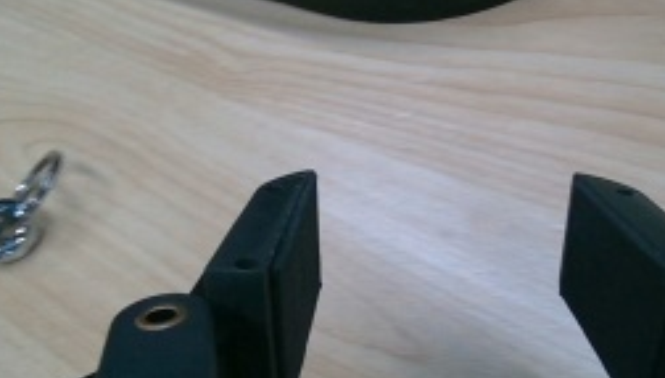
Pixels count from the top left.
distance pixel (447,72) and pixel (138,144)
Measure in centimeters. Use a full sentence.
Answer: The distance from pixel (447,72) to pixel (138,144) is 10.2 centimeters.
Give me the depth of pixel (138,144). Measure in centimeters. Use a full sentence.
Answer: Along the camera's viewing axis, pixel (138,144) is 19.2 centimeters out.
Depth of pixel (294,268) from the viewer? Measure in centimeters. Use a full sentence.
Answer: The z-distance from the camera to pixel (294,268) is 8.5 centimeters.
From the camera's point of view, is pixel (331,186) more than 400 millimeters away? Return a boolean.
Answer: false
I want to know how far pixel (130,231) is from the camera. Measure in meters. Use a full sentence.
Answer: Pixel (130,231) has a depth from the camera of 0.172 meters.
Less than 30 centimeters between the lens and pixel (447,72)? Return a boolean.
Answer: true
